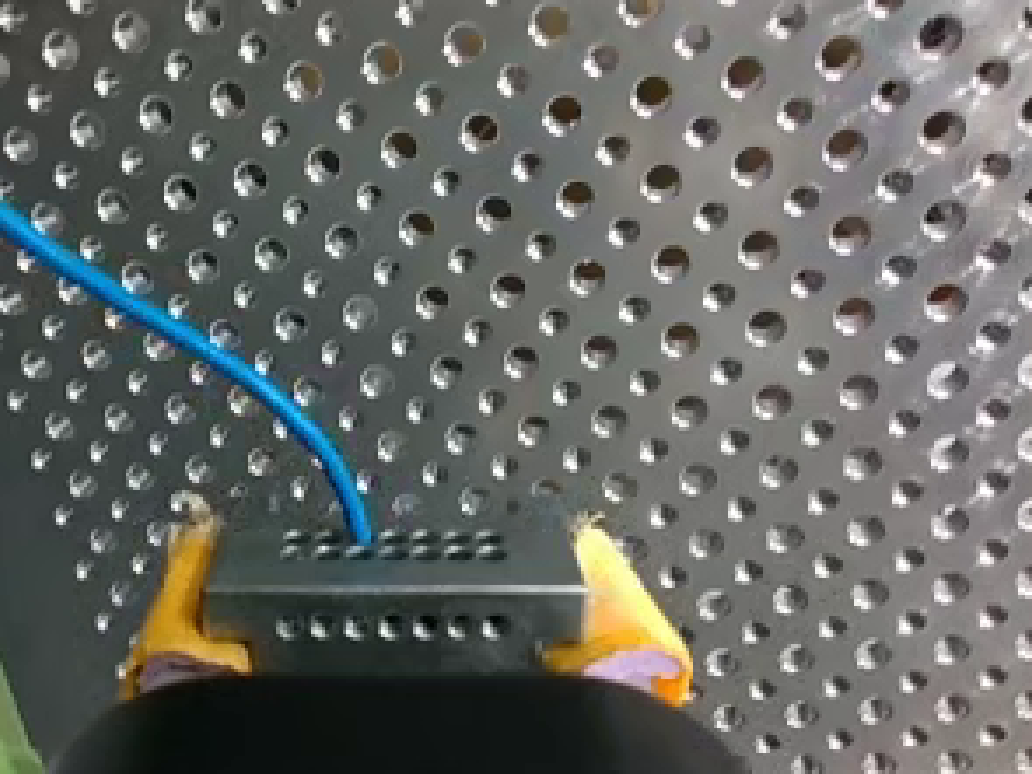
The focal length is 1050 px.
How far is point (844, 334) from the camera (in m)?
0.26
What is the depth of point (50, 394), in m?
0.31
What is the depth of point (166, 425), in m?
0.31
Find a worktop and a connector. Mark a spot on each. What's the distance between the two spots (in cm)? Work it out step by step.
Worktop: pixel (764, 236), depth ≈ 25.7 cm
Connector: pixel (393, 611), depth ≈ 10.9 cm
Offset in the image plane ≈ 11.3 cm
Depth offset = 25.7 - 10.9 = 14.8 cm
Total distance = sqrt(offset in the image plane^2 + depth offset^2) = sqrt(11.3^2 + 14.8^2) = 18.6 cm
